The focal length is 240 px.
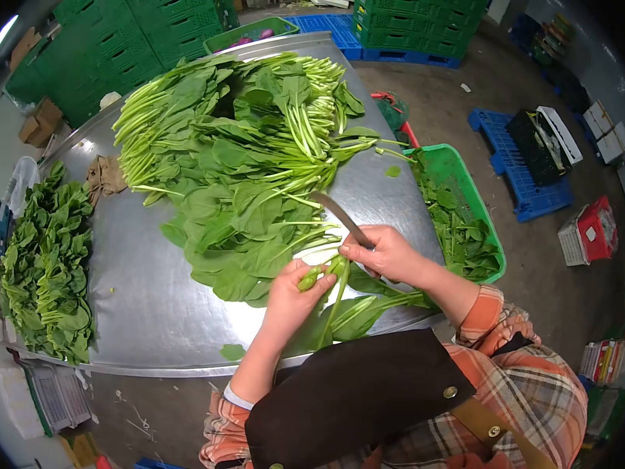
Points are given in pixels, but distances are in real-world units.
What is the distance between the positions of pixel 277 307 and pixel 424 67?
2.531 m

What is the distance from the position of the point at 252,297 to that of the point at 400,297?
0.318 metres

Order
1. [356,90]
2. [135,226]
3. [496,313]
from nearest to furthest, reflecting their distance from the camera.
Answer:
[496,313] → [135,226] → [356,90]

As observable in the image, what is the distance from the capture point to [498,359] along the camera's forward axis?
0.614ft

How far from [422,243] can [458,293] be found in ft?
0.820

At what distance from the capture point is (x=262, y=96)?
43.7 cm

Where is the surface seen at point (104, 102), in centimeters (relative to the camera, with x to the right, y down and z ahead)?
(-170.7, -111.8, 117.4)

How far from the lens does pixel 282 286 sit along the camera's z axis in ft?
0.994

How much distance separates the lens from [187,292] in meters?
0.506

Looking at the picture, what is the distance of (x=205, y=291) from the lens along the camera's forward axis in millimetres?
505

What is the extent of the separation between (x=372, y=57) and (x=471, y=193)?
176.5cm

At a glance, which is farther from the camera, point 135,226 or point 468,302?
point 135,226

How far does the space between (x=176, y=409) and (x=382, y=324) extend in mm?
1616

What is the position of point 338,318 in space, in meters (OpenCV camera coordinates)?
(0.054, 0.173, 0.470)

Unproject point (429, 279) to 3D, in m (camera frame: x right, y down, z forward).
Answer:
(0.156, 0.058, 0.289)

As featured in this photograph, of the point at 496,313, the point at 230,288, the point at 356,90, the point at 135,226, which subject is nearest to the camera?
the point at 496,313

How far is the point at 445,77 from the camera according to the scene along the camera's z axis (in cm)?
173.7

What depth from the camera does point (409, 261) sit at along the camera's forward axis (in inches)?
11.45

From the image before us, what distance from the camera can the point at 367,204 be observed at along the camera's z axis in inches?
21.71

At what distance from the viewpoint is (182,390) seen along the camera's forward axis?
1.086m

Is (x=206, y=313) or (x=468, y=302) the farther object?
(x=206, y=313)

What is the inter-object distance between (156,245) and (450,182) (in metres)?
1.181
